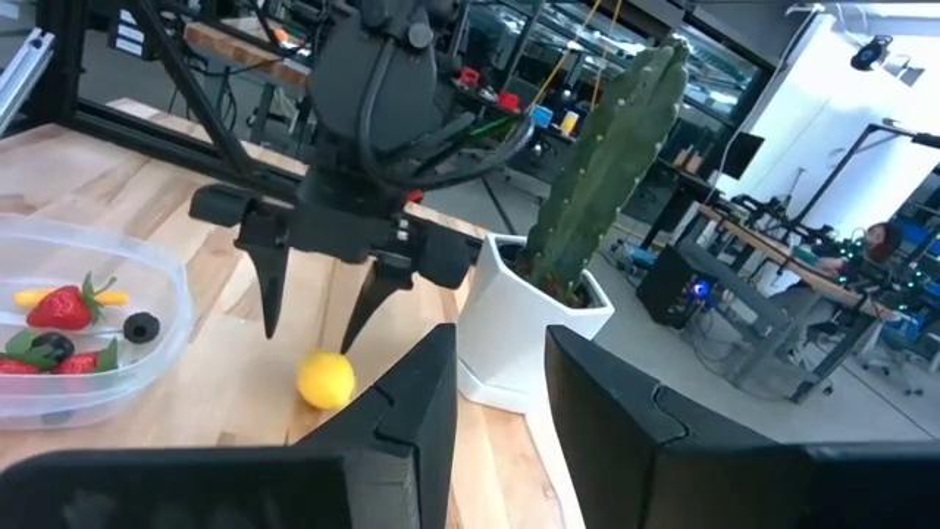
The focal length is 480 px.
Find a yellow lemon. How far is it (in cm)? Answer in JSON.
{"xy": [326, 381], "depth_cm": 36.5}
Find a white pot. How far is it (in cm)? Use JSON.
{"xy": [507, 334], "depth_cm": 44.7}
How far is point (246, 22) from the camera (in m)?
1.738
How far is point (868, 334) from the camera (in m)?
3.141
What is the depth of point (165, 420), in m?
0.321
